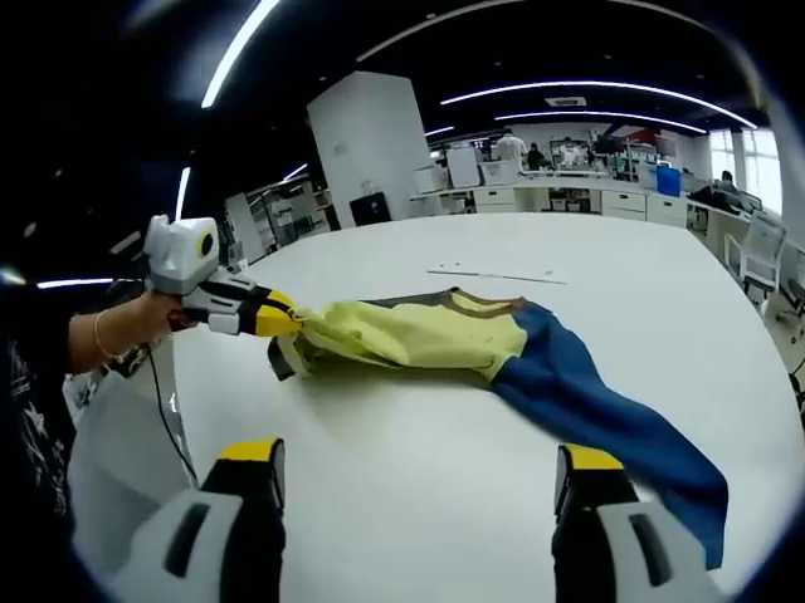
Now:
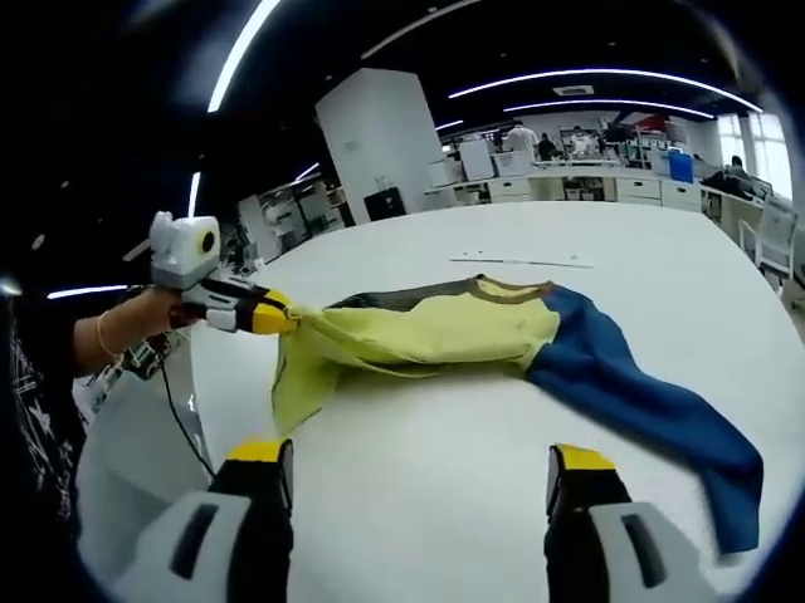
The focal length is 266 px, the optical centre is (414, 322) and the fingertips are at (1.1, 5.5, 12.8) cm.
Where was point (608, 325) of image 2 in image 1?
[573, 343]
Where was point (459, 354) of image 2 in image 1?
[432, 362]
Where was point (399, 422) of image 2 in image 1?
[376, 427]
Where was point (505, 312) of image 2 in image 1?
[475, 325]
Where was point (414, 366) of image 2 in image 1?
[390, 373]
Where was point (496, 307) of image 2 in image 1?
[468, 320]
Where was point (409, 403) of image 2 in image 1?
[385, 409]
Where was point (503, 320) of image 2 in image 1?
[474, 333]
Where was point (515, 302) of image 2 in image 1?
[486, 316]
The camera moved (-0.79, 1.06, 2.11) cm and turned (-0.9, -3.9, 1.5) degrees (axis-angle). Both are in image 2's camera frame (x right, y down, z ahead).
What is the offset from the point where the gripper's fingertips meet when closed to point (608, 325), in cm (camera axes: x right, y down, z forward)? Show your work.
Same point in image 1: (573, 343)
Lens distortion: too large to triangulate
Estimated depth ≈ 21.7 cm
Right of the camera ≈ 19.5 cm
Down from the camera ≈ 0.4 cm
From the fingertips = (right, down, depth) − fingertips = (19.5, 0.4, 21.7) − (1.1, 5.5, 12.8) = (18.4, -5.1, 8.9) cm
Would the fingertips close on that exact spot? no
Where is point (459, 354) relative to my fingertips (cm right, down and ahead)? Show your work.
Same point in image 1: (432, 362)
Lens distortion: small
Corrected for the turn = (432, 362) rotated by (0.9, 3.9, -1.5) degrees = (451, 357)
Shift in x = 451 − 459 = -8 px, too small to triangulate
Estimated depth ≈ 26.7 cm
Right of the camera = (x − centre x) × depth ÷ focal length = (459 − 414) × 26.7 ÷ 266 = 4.5 cm
Down from the camera = (y − centre y) × depth ÷ focal length = (354 − 322) × 26.7 ÷ 266 = 3.2 cm
From the fingertips = (right, down, depth) − fingertips = (4.5, 3.2, 26.7) − (1.1, 5.5, 12.8) = (3.4, -2.3, 13.9) cm
Would the fingertips close on that exact spot? no
